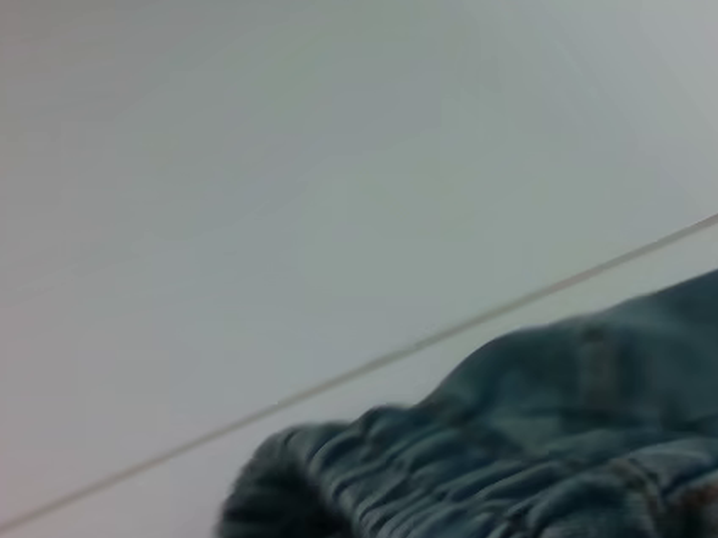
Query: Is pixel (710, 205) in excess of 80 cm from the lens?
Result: no
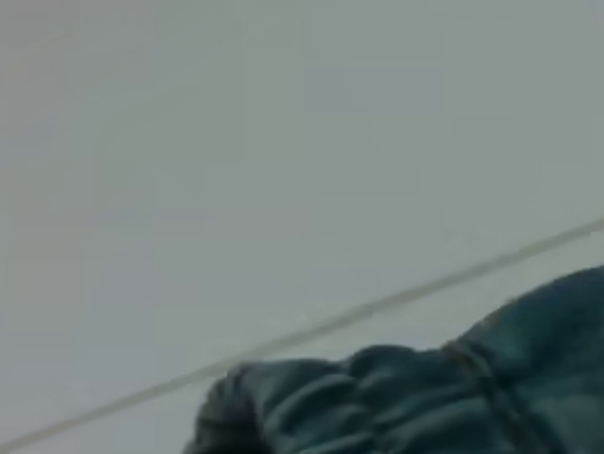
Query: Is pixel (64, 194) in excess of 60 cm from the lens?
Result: no
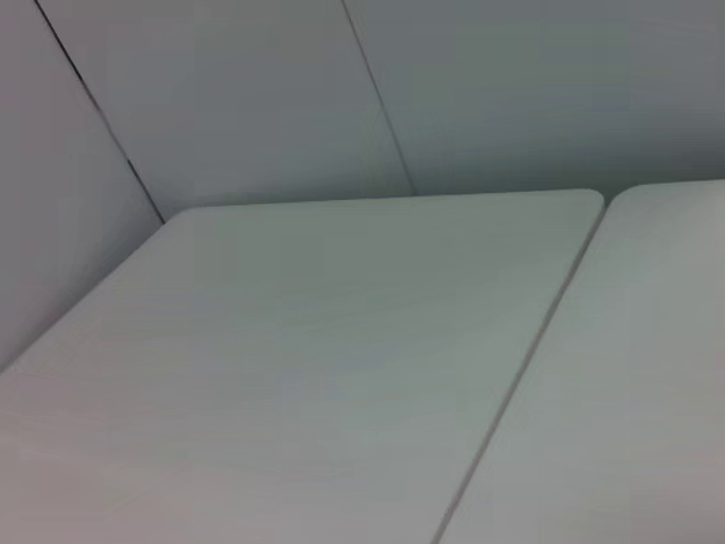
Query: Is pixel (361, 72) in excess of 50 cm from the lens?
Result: yes
